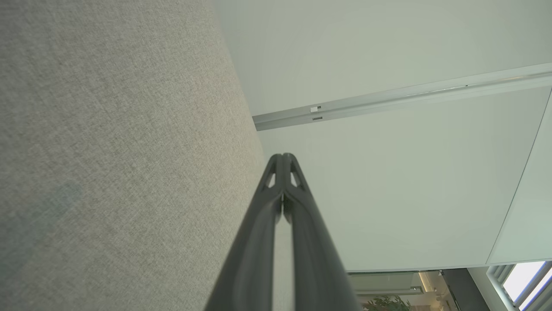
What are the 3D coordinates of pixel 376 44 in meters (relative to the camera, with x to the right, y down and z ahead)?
(0.287, -0.295, 0.593)

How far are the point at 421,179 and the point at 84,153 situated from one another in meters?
0.972

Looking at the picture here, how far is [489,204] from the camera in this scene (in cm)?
81.0

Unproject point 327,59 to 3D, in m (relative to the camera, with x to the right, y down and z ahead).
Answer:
(0.155, -0.266, 0.633)

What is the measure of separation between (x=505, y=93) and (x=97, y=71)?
94.3 centimetres

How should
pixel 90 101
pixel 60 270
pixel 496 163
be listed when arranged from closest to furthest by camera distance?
pixel 60 270, pixel 90 101, pixel 496 163

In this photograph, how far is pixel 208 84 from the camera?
0.270 metres

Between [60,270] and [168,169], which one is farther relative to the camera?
[168,169]

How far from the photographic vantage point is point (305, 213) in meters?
0.069

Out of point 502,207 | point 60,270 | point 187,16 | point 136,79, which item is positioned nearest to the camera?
point 60,270

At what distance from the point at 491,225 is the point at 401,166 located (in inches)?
21.05

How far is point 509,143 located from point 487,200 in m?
0.263

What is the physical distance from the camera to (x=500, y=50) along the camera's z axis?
1.809ft

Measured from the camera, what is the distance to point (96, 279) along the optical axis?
122 mm

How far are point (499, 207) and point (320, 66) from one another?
937mm

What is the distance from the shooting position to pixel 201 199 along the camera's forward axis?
22.4cm

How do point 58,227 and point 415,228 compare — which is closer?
point 58,227

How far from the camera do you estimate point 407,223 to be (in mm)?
942

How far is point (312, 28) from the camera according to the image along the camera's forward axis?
0.595 meters

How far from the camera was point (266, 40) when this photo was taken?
2.064 ft

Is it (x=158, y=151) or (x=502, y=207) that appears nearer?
(x=158, y=151)

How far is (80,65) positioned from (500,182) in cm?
117.5

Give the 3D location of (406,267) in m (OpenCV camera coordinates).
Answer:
(0.698, 0.639, 1.092)
